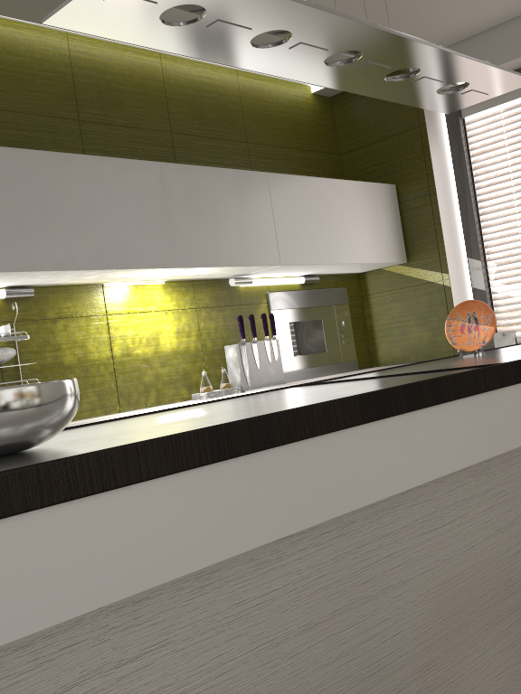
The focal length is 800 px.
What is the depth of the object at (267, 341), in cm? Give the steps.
Edge pixels: (262, 313), (270, 362)
Actual size ≈ 23.4 cm
Size in pixels = sqrt((270 - 262)^2 + (362 - 313)^2) = 50 px
Depth = focal length * actual size / size in pixels = 800 * 23.4 / 50 = 374.4 cm
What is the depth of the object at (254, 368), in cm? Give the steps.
Edge pixels: (226, 369), (281, 358)
Actual size ≈ 26.2 cm
Size in pixels = sqrt((281 - 226)^2 + (369 - 358)^2) = 56 px
Depth = focal length * actual size / size in pixels = 800 * 26.2 / 56 = 374.3 cm
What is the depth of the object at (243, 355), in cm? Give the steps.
Edge pixels: (238, 315), (247, 386)
Actual size ≈ 32.7 cm
Size in pixels = sqrt((247 - 238)^2 + (386 - 315)^2) = 72 px
Depth = focal length * actual size / size in pixels = 800 * 32.7 / 72 = 363.3 cm
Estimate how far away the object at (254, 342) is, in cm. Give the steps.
Edge pixels: (251, 314), (258, 369)
Actual size ≈ 26.0 cm
Size in pixels = sqrt((258 - 251)^2 + (369 - 314)^2) = 55 px
Depth = focal length * actual size / size in pixels = 800 * 26.0 / 55 = 378.2 cm
